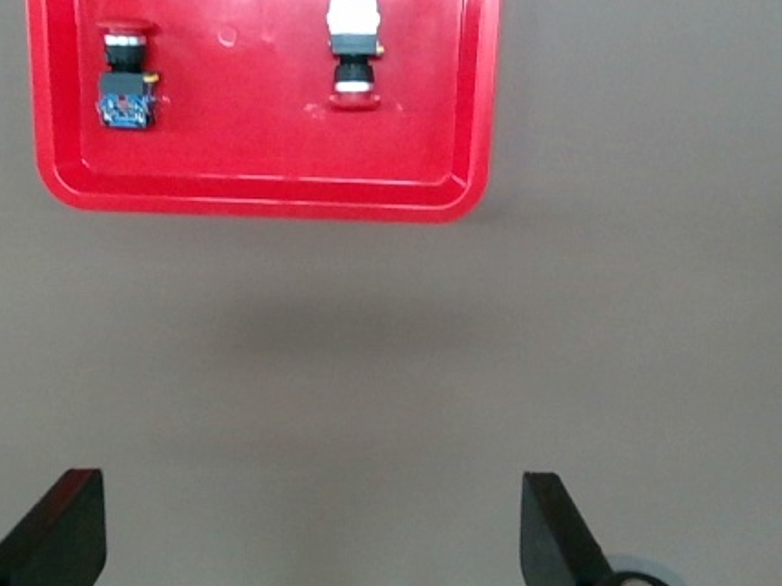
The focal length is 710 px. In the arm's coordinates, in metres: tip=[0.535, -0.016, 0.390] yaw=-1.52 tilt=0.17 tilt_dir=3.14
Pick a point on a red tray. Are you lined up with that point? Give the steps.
Red tray: pixel (245, 13)
Going straight down, the gripper lands at: (350, 171)
Error right in the image: about -0.074 m
Error up in the image: about 0.120 m
Image right, in the arm's axes = (cos(yaw), sin(yaw)) = (cos(-1.52), sin(-1.52)) = (0.051, -0.999)
Image up, in the arm's axes = (-sin(yaw), cos(yaw)) = (0.999, 0.051)
Move = error right * image right + error up * image up = -0.074 * (0.051, -0.999) + 0.120 * (0.999, 0.051) = (0.116, 0.080) m
New position = tip + move = (0.535, -0.016) + (0.116, 0.080) = (0.651, 0.064) m
Distance to move = sqrt(0.116^2 + 0.080^2) = 0.141 m
Lined up (within 0.02 m)? 0.141 >= 0.02, so no
